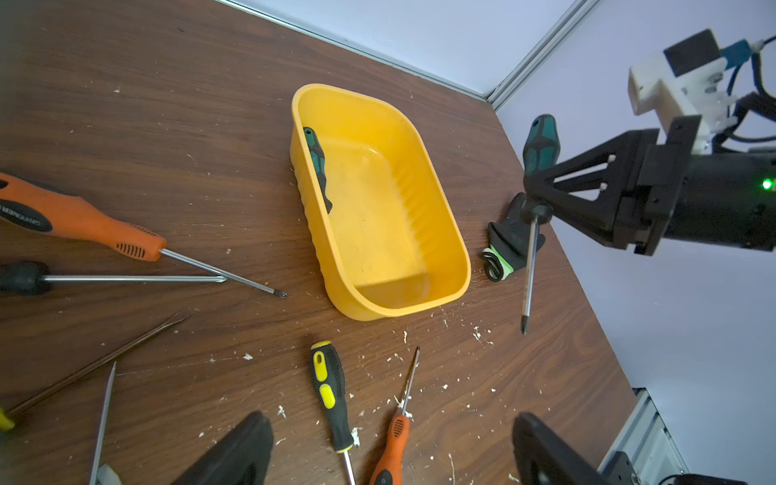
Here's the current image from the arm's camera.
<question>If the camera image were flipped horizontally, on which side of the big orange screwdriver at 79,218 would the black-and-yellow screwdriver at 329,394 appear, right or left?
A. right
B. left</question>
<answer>B.</answer>
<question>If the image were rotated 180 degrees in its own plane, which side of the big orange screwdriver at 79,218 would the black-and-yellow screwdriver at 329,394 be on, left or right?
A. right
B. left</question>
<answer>B.</answer>
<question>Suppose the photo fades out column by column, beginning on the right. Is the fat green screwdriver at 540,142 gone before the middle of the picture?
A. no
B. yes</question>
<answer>B.</answer>
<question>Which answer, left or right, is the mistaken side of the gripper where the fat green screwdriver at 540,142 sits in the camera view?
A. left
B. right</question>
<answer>A.</answer>
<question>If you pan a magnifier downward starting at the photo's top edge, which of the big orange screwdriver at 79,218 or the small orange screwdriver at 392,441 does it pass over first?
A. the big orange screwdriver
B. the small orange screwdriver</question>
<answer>A.</answer>
